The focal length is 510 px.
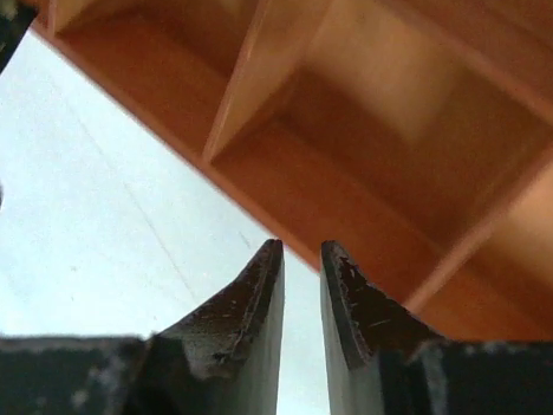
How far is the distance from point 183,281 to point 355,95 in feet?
0.576

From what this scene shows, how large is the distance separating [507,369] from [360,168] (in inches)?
6.69

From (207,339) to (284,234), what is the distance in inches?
3.83

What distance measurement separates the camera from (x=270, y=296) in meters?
0.103

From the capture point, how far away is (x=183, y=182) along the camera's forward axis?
0.886ft

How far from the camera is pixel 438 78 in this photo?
166mm

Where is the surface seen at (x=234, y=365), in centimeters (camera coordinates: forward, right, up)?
(6.2, -0.5, -1.9)

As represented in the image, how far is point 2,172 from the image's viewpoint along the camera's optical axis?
0.387m

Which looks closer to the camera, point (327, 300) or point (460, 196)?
point (327, 300)

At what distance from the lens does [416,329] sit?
0.082 meters

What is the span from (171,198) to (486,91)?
0.178 meters

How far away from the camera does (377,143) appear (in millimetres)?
190

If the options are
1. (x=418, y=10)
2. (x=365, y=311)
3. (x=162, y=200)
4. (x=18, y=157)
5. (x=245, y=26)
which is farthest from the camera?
(x=18, y=157)

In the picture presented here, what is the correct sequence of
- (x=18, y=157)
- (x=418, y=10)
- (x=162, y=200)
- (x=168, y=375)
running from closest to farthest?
(x=168, y=375)
(x=418, y=10)
(x=162, y=200)
(x=18, y=157)

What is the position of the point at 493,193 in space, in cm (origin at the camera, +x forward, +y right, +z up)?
(17.3, 7.5, 0.5)

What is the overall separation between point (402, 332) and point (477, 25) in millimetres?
89

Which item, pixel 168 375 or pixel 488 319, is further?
pixel 488 319

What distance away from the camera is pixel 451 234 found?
0.190 metres

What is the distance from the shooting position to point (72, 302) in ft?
1.369

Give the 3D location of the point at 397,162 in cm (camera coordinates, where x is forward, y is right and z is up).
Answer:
(18.9, 4.6, 1.7)

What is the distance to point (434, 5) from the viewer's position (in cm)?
12.6

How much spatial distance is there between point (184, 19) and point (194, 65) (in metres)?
0.020

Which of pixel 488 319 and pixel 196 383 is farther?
pixel 488 319
